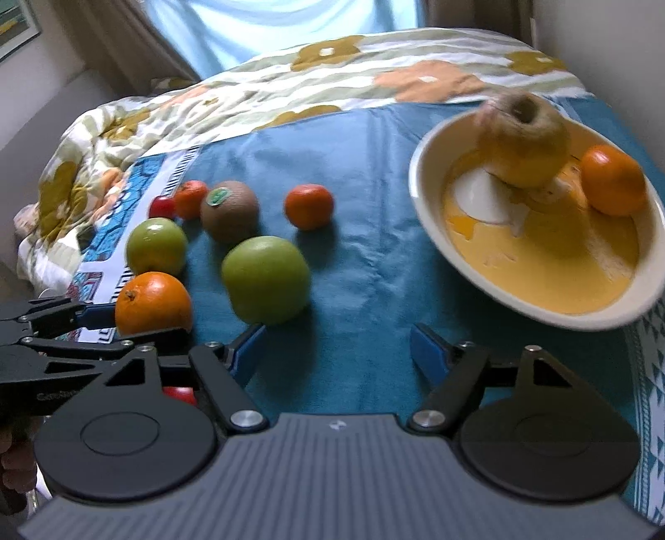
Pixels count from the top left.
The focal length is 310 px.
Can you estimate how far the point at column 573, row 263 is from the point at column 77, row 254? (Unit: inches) 39.7
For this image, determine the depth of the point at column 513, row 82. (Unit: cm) 62.9
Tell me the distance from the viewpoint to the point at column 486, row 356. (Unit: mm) 83
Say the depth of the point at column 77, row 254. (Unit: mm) 646
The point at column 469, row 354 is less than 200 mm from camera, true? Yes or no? yes
